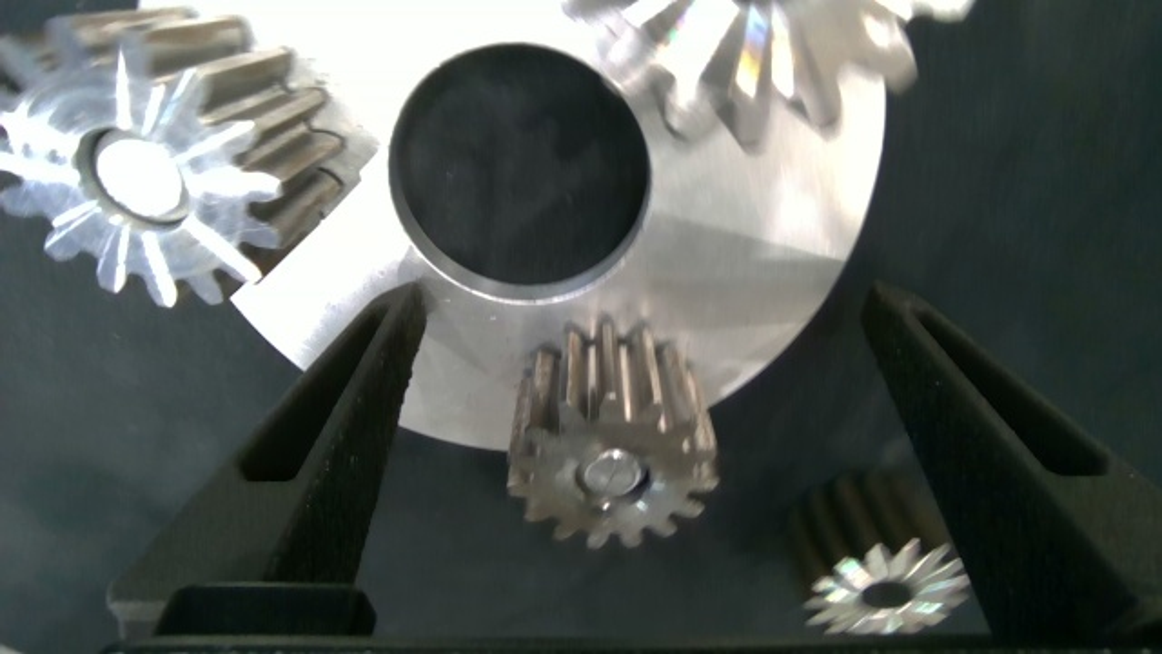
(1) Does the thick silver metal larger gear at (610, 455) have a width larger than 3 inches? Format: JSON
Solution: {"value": false}
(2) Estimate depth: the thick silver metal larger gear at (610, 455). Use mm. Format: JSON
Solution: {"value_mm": 112}
